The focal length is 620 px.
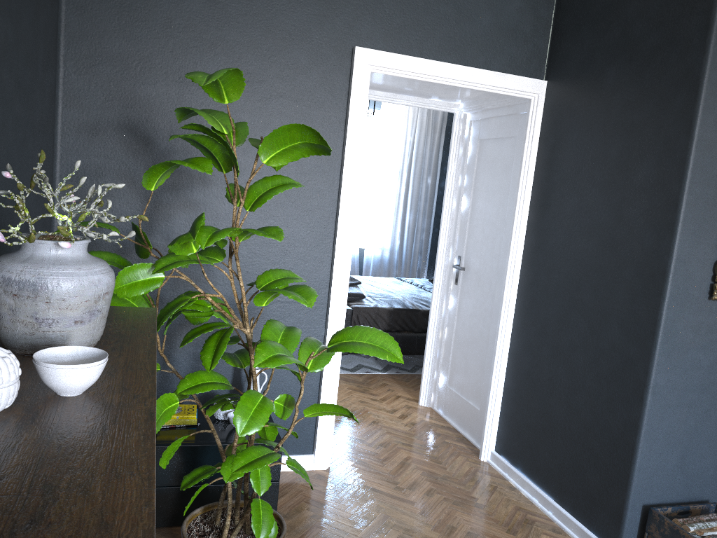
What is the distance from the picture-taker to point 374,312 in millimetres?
5455

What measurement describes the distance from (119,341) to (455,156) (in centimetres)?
342

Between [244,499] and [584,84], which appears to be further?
[584,84]

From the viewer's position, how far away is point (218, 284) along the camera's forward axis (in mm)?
3162

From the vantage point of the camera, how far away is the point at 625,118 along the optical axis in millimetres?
2889

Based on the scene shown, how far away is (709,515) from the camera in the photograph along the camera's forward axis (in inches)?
105

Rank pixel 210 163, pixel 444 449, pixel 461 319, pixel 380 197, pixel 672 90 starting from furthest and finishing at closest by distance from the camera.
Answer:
pixel 380 197 → pixel 461 319 → pixel 444 449 → pixel 672 90 → pixel 210 163

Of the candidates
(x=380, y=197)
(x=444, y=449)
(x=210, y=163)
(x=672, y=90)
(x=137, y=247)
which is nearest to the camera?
(x=210, y=163)

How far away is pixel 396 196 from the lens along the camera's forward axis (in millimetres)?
8218

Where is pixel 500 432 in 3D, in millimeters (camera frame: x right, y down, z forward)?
(860, 927, 3749)

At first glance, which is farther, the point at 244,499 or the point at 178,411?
the point at 178,411

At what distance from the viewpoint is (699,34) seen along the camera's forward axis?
252 centimetres

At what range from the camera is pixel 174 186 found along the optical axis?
302 cm

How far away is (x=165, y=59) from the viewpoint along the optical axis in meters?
2.91

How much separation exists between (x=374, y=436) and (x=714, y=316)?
213cm

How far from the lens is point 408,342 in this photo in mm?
5473

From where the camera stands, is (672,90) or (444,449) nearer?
(672,90)

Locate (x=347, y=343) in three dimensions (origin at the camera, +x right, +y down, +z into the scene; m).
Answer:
(-0.04, 0.22, 2.07)

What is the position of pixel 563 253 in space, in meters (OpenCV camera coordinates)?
(1.08, -0.13, 3.27)

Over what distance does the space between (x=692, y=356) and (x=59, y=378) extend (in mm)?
2586

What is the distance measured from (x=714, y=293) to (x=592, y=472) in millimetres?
1009

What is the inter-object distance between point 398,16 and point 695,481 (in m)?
2.67

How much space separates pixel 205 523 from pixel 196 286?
92 centimetres
